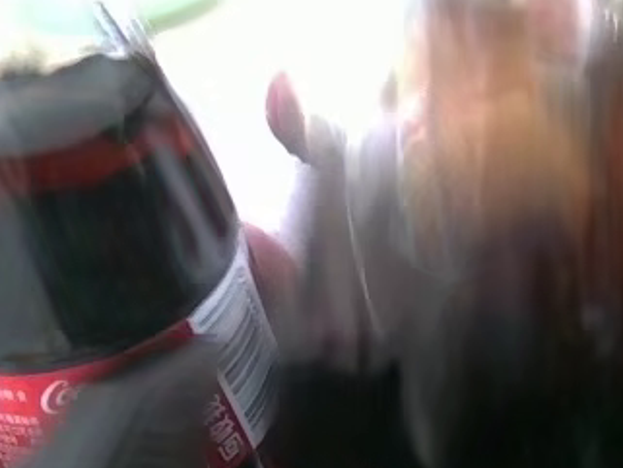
Depth-wise, the spot at pixel (x=129, y=144) or the spot at pixel (x=84, y=430): which comes first?
Options: the spot at pixel (x=84, y=430) | the spot at pixel (x=129, y=144)
Answer: the spot at pixel (x=84, y=430)
Tell me the distance between the camera and the spot at pixel (x=167, y=234).
Options: 0.105 metres | 0.167 metres
Answer: 0.105 metres
I want to know how far the spot at pixel (x=152, y=185) is from the camera.
Options: 0.068 metres | 0.155 metres | 0.235 metres | 0.103 metres
Answer: 0.103 metres
